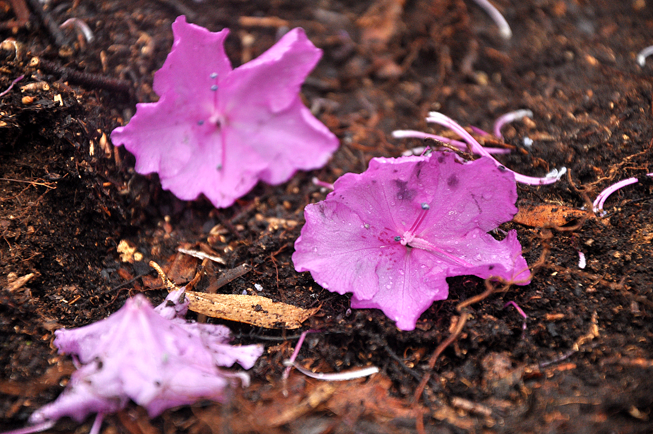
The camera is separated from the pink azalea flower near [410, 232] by 138 mm.
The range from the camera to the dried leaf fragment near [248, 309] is 137 mm.
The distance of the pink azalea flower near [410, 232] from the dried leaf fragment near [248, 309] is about 39 mm.
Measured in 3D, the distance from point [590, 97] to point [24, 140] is 141 mm.
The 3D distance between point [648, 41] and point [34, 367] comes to 178 mm.
